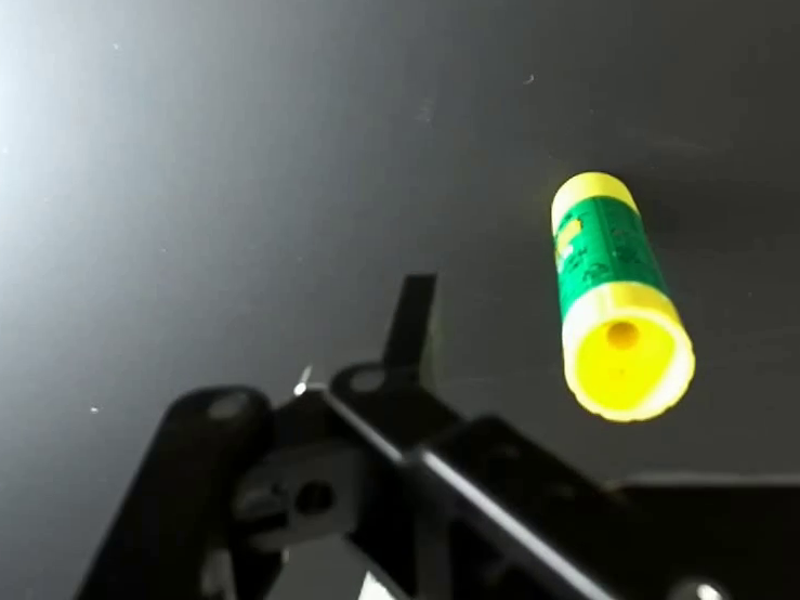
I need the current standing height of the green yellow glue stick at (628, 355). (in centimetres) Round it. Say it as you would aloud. Eleven centimetres.
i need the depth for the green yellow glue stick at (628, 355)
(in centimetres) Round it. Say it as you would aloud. Twenty-one centimetres.
